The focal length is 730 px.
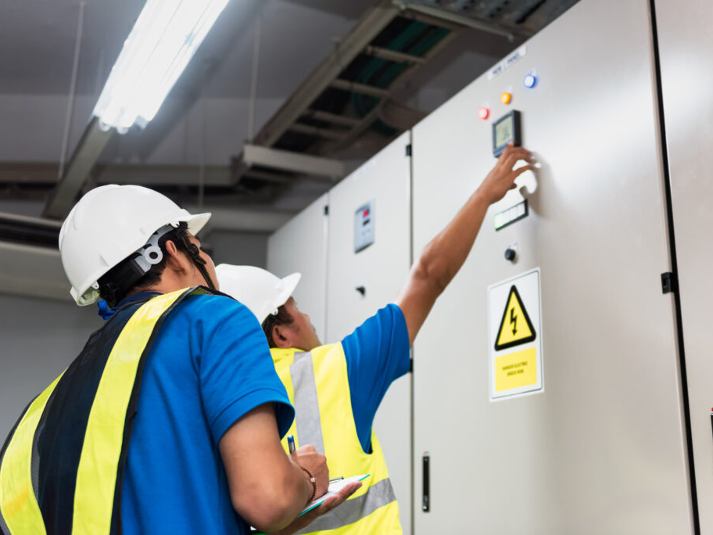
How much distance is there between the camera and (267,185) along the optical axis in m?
4.58

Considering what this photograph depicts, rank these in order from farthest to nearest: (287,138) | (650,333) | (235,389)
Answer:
(287,138)
(650,333)
(235,389)

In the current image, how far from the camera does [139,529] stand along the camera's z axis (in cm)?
101

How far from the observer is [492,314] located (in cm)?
214

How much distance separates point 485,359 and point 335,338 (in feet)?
3.58

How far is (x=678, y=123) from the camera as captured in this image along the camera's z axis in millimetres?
1605

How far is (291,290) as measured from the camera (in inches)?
81.8

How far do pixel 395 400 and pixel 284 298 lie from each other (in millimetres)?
735

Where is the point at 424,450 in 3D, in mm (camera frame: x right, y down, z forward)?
(222, 593, 2374)

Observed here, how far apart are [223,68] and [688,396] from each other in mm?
3343

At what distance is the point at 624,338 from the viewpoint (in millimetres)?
1663

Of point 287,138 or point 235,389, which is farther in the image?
point 287,138

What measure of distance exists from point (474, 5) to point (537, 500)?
6.01 feet

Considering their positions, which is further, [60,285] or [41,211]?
[41,211]

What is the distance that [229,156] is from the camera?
4.71 m

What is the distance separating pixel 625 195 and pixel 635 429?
54 cm

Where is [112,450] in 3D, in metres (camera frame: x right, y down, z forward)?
(-0.34, 0.25, 1.02)

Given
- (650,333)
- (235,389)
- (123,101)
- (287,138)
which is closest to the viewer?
(235,389)

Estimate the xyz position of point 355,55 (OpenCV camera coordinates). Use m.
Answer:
(-0.01, -0.94, 3.24)

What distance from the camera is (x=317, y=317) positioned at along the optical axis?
3.31 meters

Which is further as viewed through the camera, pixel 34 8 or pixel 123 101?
pixel 34 8

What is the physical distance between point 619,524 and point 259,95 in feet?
11.3

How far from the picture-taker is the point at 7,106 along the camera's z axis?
4.09 meters
